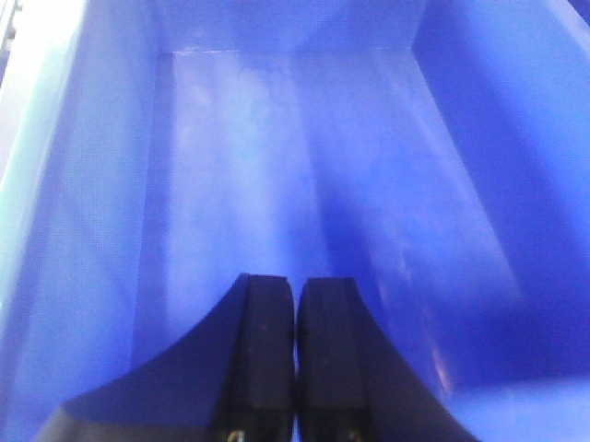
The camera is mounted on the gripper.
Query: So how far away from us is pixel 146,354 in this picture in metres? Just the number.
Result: 0.317
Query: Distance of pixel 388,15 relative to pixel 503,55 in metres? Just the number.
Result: 0.171
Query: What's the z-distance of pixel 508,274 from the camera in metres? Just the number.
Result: 0.376
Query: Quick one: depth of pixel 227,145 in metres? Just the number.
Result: 0.446
